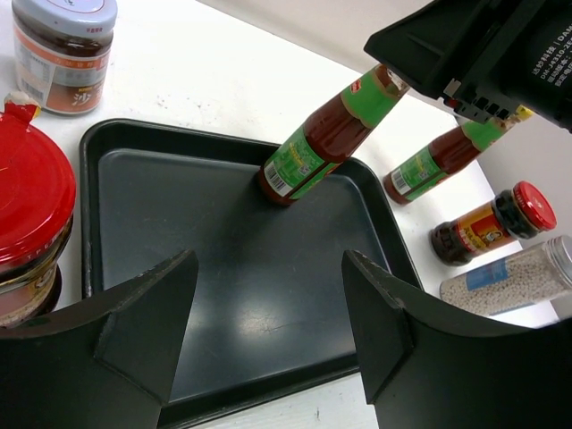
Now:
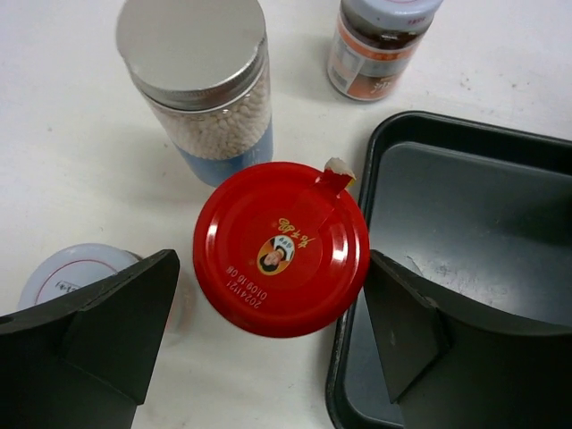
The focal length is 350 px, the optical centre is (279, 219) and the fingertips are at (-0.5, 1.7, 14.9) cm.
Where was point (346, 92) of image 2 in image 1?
[45, 105]
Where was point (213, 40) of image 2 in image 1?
out of view
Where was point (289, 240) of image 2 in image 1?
out of view
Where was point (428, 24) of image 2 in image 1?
[109, 38]
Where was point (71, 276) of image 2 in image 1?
out of view
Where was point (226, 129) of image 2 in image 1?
out of view
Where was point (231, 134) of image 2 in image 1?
out of view
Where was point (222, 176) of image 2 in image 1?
out of view
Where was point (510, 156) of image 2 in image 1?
[211, 154]
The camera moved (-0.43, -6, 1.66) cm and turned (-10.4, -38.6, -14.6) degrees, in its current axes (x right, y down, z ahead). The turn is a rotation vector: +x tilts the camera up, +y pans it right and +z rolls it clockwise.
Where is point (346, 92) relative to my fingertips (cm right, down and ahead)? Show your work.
Same point in image 1: (45, 105)
Lens distortion: small
Corrected for the turn = (45, 105) rotated by (10.4, 38.6, 14.6) degrees = (340, 29)
Parallax in y = 29 - 92 = -63 px
Pixels from centre = 29 - 219 = -190 px
Depth = (focal length * move down - pixels from centre * move ahead) / parallax = (350 * (-6) - (-190) * 1.66) / (-63) = (-2100 - (-315.4)) / (-63) = -1784.6 / (-63) = 28.3 cm
Right of the camera = (x - centre x) * depth / focal length = (346 - 279) * 28.3 / 350 = 5.4 cm
Down from the camera = (y - centre y) * depth / focal length = (92 - 219) * 28.3 / 350 = -10.3 cm
Offset = (right, down, depth) - fingertips = (5.4, -10.3, 28.3) - (-0.5, 1.7, 14.9) = (5.9, -12.0, 13.4) cm
Between the fingers? no
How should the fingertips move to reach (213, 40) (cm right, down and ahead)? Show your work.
Same point in image 1: out of view, so can't triangulate
Depth: about 13.2 cm
Right of the camera = (x - centre x) * depth / focal length = (213 - 279) * 13.2 / 350 = -2.5 cm
Down from the camera = (y - centre y) * depth / focal length = (40 - 219) * 13.2 / 350 = -6.8 cm
Offset = (right, down, depth) - fingertips = (-2.5, -6.8, 13.2) - (-0.5, 1.7, 14.9) = (-2.0, -8.5, -1.7) cm
Between the fingers? no
